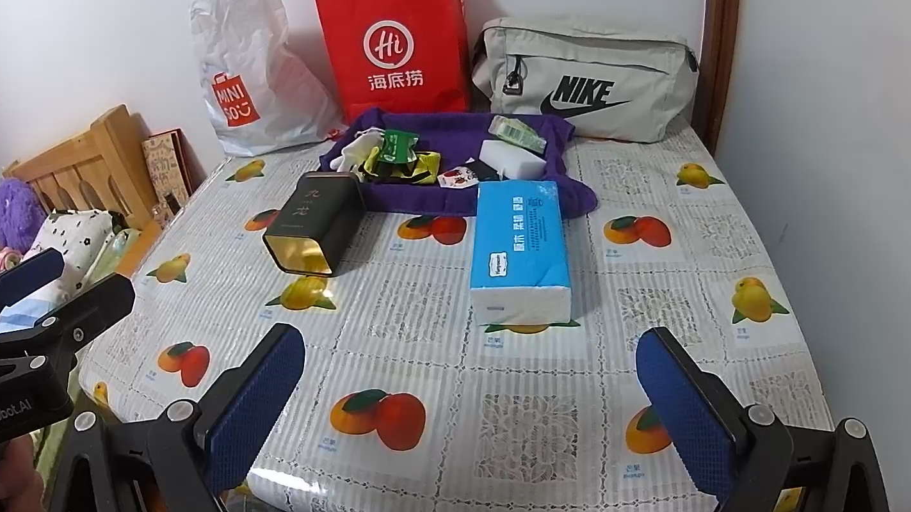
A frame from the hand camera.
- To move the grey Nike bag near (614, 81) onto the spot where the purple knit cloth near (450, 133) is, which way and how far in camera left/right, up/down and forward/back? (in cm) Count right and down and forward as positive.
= [-25.4, +7.2, +8.2]
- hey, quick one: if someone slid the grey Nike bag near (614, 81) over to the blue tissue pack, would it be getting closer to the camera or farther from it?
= closer
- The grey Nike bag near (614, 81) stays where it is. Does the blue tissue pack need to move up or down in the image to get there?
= up
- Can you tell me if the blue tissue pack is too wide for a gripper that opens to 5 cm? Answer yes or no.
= yes
